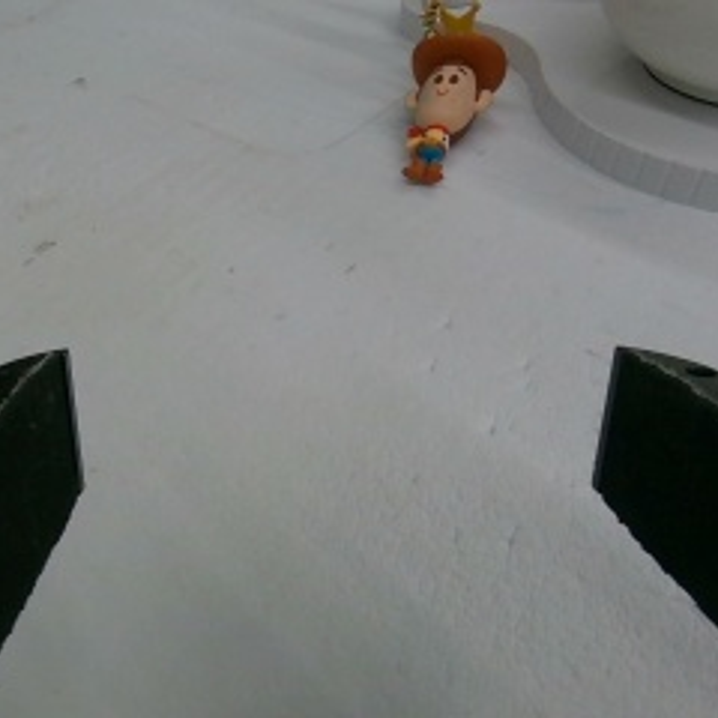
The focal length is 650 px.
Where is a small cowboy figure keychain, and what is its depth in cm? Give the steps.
Position in the image: (462, 58)
Edge pixels: (418, 89), (492, 98)
Span in the image = sqrt((492 - 418)^2 + (98 - 89)^2) = 75 px
Physical span ≈ 3.1 cm
Depth = focal length * physical span / span in the image = 650 * 3.1 / 75 = 26.9 cm
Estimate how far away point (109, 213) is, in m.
0.28
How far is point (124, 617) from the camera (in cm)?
16.2
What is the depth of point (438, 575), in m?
0.16
